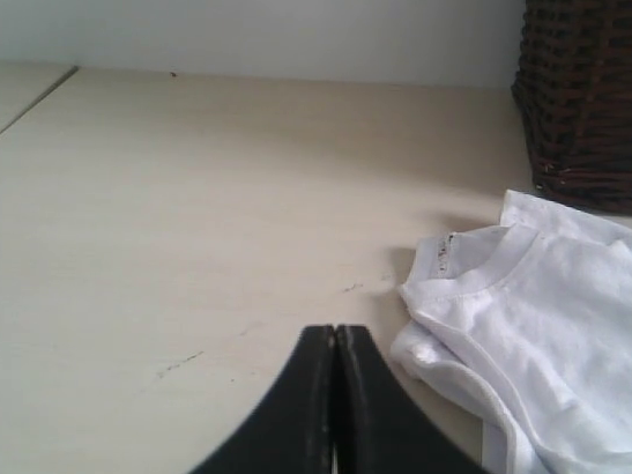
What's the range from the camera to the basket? around 38.4 centimetres
